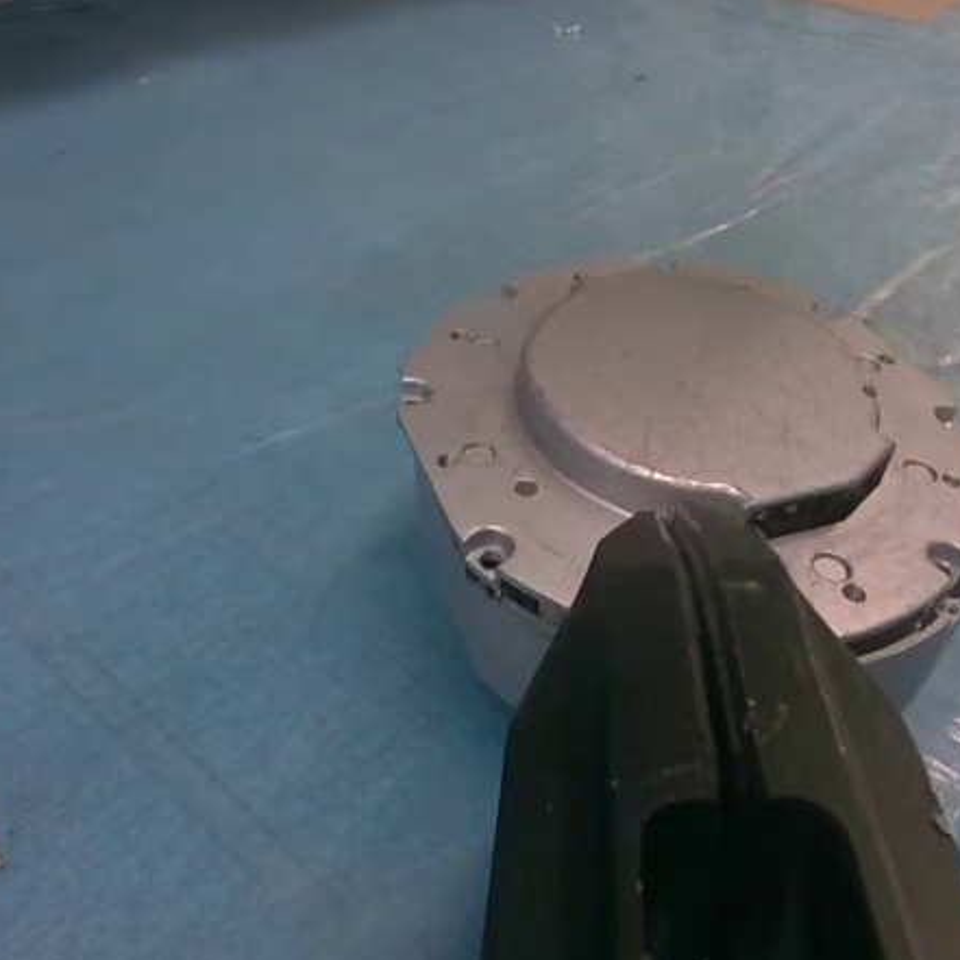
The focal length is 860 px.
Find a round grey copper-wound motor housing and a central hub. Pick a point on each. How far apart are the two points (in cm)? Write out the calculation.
Round grey copper-wound motor housing: pixel (586, 397), depth ≈ 12.4 cm
Central hub: pixel (669, 386), depth ≈ 12.7 cm
Offset in the image plane ≈ 1.2 cm
Depth offset = 12.7 − 12.4 = 0.3 cm
Total distance = √(offset in the image plane² + depth offset²) = √(1.2² + 0.3²) = 1.2 cm
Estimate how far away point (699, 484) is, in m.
0.112
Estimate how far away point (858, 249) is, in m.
0.273
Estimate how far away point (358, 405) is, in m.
0.196
